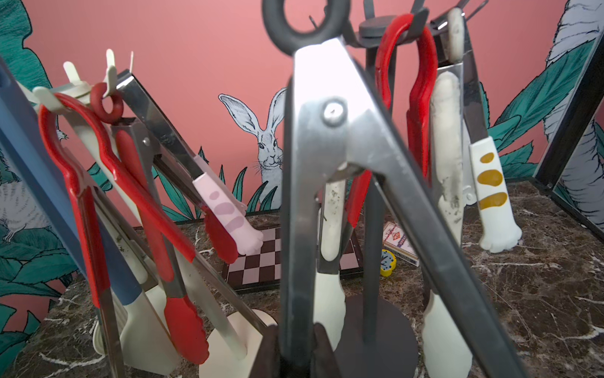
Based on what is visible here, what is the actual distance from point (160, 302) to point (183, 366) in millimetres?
251

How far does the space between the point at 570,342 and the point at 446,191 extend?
1.351 feet

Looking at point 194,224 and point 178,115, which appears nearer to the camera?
point 178,115

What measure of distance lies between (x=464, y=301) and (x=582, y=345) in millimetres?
492

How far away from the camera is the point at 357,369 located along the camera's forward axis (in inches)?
14.78

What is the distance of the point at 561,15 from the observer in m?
0.480

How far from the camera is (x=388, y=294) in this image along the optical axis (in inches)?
18.04

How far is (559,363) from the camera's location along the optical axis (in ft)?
1.165

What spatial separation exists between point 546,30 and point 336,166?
0.682 metres

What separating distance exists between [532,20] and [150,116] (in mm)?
667

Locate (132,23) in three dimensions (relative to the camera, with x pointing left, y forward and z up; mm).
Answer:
(321, 461, 292)

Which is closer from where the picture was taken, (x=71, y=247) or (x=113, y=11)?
(x=71, y=247)

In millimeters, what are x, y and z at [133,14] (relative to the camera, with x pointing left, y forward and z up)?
(315, 454, 303)

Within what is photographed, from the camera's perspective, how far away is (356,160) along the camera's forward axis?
0.063 m

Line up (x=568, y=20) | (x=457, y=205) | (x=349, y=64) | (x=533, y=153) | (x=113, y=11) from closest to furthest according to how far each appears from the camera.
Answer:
(x=349, y=64) → (x=457, y=205) → (x=113, y=11) → (x=568, y=20) → (x=533, y=153)

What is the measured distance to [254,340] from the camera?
0.421 meters

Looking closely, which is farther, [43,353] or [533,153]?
[533,153]

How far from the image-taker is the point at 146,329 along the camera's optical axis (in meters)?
0.211

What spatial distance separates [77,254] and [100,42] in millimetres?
496

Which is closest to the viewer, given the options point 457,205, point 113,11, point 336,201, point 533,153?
point 457,205

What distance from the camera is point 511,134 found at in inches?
24.14

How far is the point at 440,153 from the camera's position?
15.4 cm

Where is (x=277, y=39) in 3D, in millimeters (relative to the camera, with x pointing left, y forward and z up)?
(6, 63, 35)
